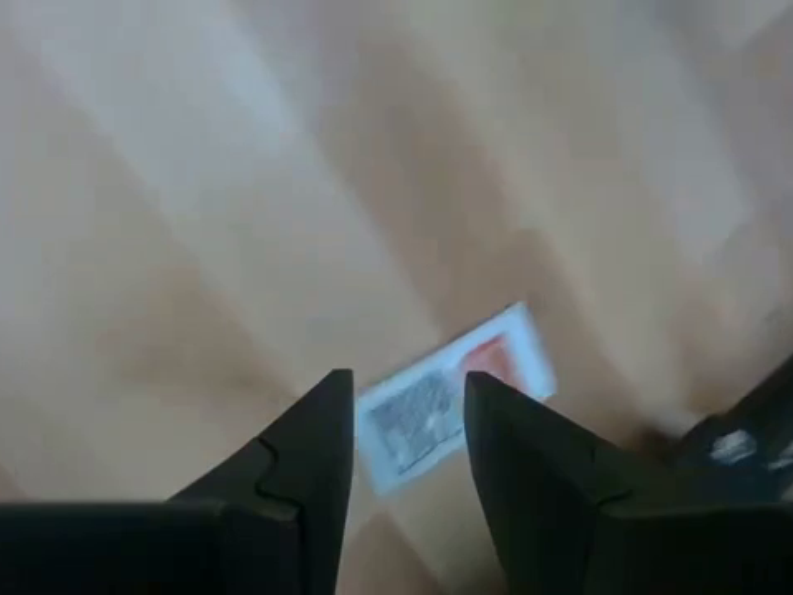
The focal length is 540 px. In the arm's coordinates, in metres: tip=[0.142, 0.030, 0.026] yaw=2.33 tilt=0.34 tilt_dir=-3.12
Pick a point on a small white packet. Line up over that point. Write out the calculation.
Small white packet: at (408, 410)
Where the gripper would land: (355, 341)
Offset right in the image ≈ 0.017 m
Offset up in the image ≈ -0.021 m
Image right, in the arm's axes = (cos(yaw), sin(yaw)) = (cos(2.33), sin(2.33)) = (-0.688, 0.725)
Image up, in the arm's axes = (-sin(yaw), cos(yaw)) = (-0.725, -0.688)
Move = offset right · image right + offset up · image up = 0.017 · (-0.688, 0.725) + (-0.021) · (-0.725, -0.688) = (0.004, 0.027) m
New position = tip + move = (0.142, 0.030) + (0.004, 0.027) = (0.146, 0.057) m
Distance to move = √(0.004² + 0.027²) = 0.027 m
Lined up before moving (within 0.02 m)? 0.027 ≥ 0.02, so no
